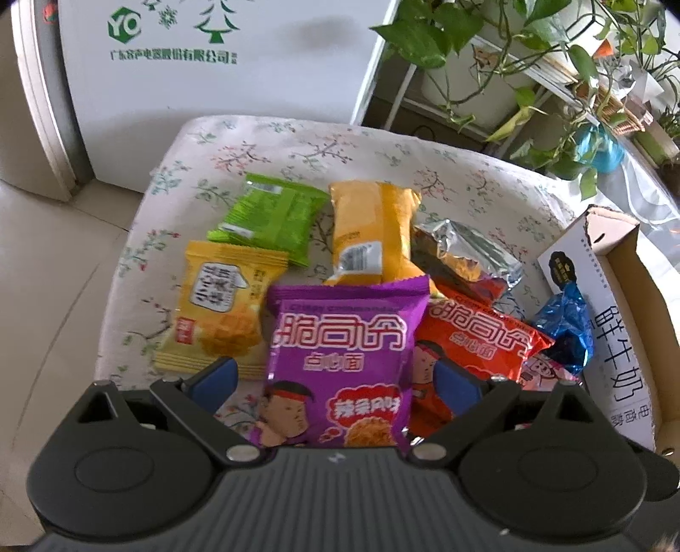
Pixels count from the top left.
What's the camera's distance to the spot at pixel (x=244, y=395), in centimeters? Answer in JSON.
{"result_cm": 16.4}
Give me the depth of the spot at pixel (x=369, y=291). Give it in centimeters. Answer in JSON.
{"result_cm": 16.2}
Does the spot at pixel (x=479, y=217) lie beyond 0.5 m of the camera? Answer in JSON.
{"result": false}
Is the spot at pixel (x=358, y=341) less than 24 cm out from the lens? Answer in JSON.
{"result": true}
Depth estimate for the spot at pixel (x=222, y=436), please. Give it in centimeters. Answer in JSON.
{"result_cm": 6.3}
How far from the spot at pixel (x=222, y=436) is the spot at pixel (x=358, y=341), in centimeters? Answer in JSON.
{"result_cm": 9.2}
